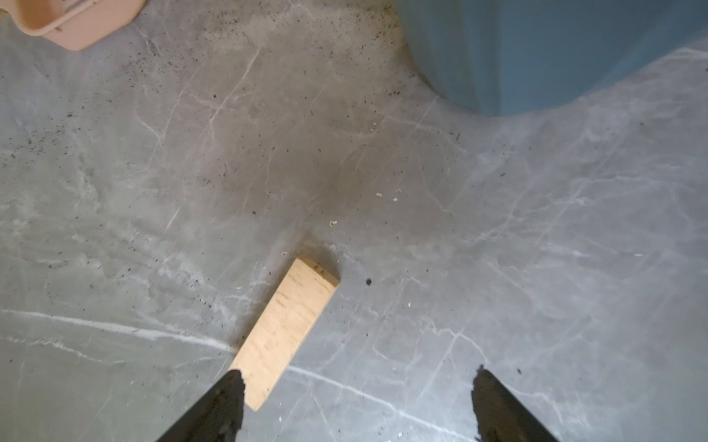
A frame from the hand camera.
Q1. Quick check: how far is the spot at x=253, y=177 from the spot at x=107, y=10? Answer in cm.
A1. about 13.6 centimeters

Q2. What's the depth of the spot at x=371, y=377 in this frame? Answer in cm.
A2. about 15.1 centimeters

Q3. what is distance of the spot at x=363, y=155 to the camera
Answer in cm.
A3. about 15.7 centimeters

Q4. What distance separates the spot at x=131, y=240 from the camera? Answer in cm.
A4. about 18.2 centimeters

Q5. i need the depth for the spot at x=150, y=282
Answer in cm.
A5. about 17.8 centimeters

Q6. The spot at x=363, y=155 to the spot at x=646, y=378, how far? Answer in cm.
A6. about 17.1 centimeters

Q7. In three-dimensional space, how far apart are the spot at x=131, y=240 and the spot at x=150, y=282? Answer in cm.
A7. about 3.0 centimeters

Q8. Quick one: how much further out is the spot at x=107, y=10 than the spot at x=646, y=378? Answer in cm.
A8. about 4.3 centimeters

